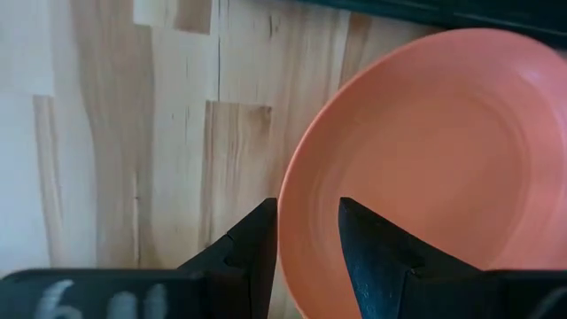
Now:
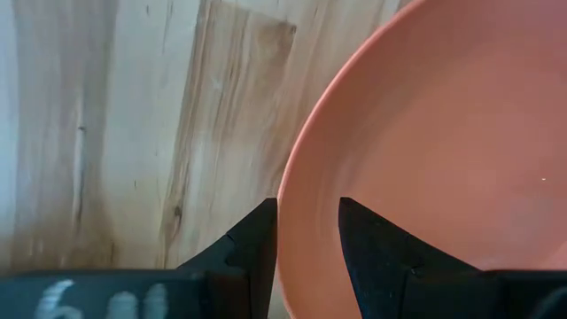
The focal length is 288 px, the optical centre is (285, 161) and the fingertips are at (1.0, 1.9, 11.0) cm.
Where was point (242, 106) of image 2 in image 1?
[243, 167]
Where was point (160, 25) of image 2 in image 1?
[182, 125]
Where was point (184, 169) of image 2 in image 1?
[209, 218]
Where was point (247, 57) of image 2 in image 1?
[241, 133]
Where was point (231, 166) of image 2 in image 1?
[241, 210]
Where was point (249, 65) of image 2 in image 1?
[243, 138]
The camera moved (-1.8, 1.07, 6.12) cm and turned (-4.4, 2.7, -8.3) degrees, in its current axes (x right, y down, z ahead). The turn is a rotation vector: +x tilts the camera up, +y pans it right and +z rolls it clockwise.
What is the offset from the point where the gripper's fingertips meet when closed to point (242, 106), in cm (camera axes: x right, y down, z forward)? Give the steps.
Match in image 1: (243, 167)
Lens distortion: small
Corrected for the turn = (243, 167) rotated by (4.4, -2.7, 8.3) degrees = (230, 138)
Shift in y = 138 - 106 = 32 px
Pixels from centre = 138 - 161 = -23 px
Depth = (focal length * move down - pixels from centre * move ahead) / shift = (288 * 1.07 - (-23) * 6.12) / 32 = (308.16 - (-140.76)) / 32 = 448.92 / 32 = 14.0 cm
Right of the camera = (x - centre x) * depth / focal length = (242 - 285) * 14.0 / 288 = -2.1 cm
Down from the camera = (y - centre y) * depth / focal length = (106 - 161) * 14.0 / 288 = -2.7 cm
From the fingertips = (right, down, depth) - fingertips = (-2.1, -2.7, 14.0) - (1.0, 1.9, 11.0) = (-3.1, -4.6, 3.0) cm
Between the fingers? no
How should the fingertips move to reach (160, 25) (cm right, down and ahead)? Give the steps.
Match in image 1: (182, 125)
Lens distortion: small
Corrected for the turn = (182, 125) rotated by (4.4, -2.7, 8.3) degrees = (173, 85)
Shift in y = 85 - 25 = 60 px
Pixels from centre = 85 - 161 = -76 px
Depth = (focal length * move down - pixels from centre * move ahead) / shift = (288 * 1.07 - (-76) * 6.12) / 60 = (308.16 - (-465.12)) / 60 = 773.28 / 60 = 12.9 cm
Right of the camera = (x - centre x) * depth / focal length = (160 - 285) * 12.9 / 288 = -5.6 cm
Down from the camera = (y - centre y) * depth / focal length = (25 - 161) * 12.9 / 288 = -6.1 cm
From the fingertips = (right, down, depth) - fingertips = (-5.6, -6.1, 12.9) - (1.0, 1.9, 11.0) = (-6.6, -8.0, 1.9) cm
Between the fingers? no
